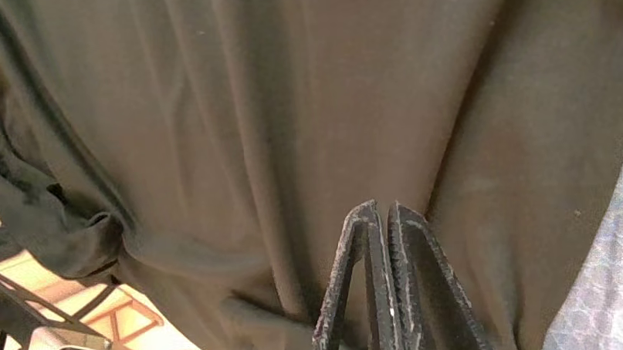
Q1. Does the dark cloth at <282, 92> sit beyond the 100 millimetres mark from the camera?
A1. yes

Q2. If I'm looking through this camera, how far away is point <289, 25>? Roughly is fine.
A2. It's about 183 millimetres away.

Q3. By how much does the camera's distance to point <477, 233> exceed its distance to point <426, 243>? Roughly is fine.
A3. Point <477, 233> is 52 millimetres farther back.

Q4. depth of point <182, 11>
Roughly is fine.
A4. Maybe 211 millimetres.

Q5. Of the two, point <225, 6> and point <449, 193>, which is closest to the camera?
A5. The nearer one is point <449, 193>.

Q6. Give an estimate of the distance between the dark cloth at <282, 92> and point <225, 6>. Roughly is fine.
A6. About 36 millimetres, straight-line.

